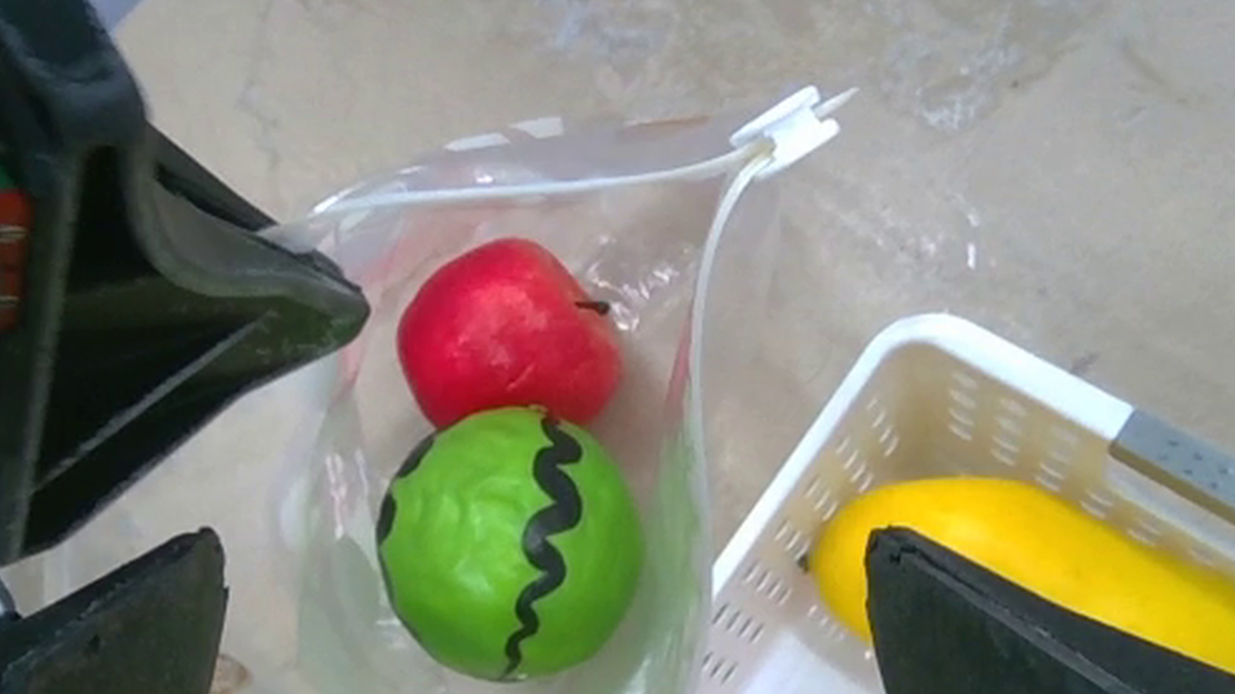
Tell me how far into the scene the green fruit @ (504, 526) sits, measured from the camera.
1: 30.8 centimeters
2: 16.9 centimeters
1
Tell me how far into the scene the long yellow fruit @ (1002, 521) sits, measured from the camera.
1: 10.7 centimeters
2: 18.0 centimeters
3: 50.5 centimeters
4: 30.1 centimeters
4
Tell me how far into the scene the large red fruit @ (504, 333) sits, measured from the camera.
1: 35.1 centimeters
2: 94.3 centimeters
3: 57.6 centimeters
1
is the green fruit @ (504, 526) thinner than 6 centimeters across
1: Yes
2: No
2
